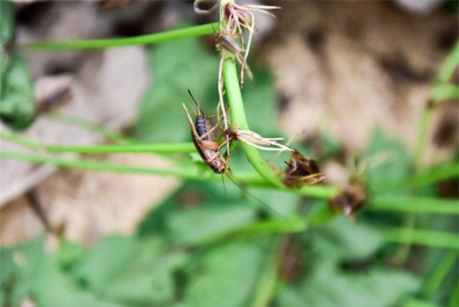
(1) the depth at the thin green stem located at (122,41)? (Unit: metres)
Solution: 0.215 metres
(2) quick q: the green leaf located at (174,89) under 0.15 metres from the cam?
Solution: no
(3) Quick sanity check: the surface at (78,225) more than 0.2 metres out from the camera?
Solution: yes
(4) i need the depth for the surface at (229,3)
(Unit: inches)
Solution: 7.4 inches
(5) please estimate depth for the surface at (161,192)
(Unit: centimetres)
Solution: 29.7 centimetres
